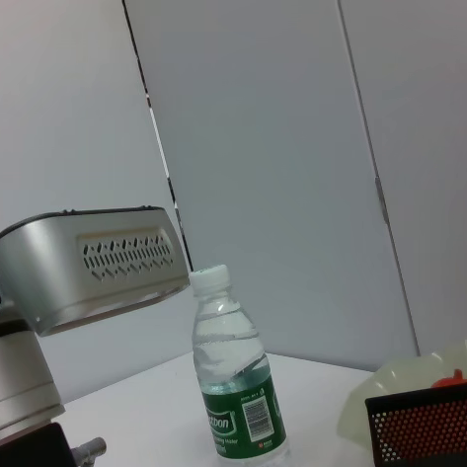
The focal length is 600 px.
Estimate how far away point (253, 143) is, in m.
0.743
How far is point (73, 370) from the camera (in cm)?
86.2
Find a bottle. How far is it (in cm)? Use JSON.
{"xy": [237, 379], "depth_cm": 46.9}
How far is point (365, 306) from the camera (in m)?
0.659
